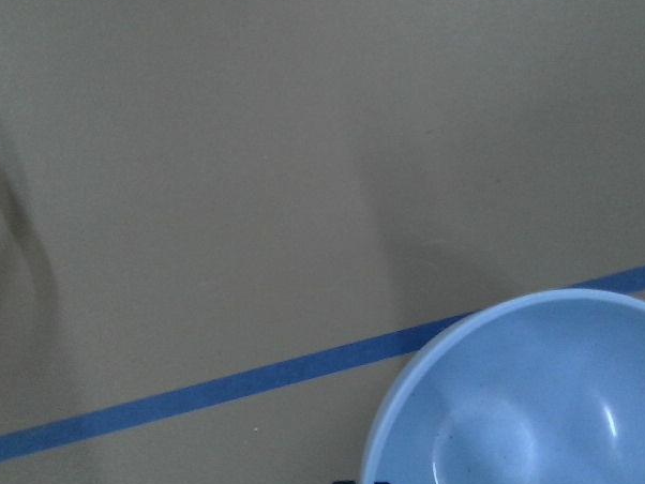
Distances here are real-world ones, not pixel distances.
point x=460, y=243 → point x=196, y=253 length:
10.6 centimetres.
depth at point x=194, y=32:
19.9 centimetres.
real distance point x=194, y=32 to point x=485, y=389:
18.1 centimetres.
